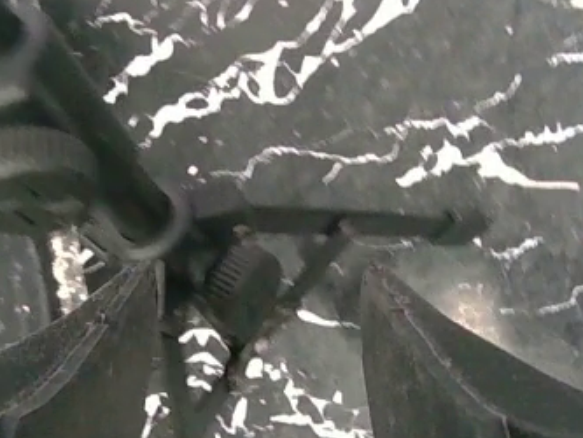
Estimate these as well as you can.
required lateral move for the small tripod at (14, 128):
Left.
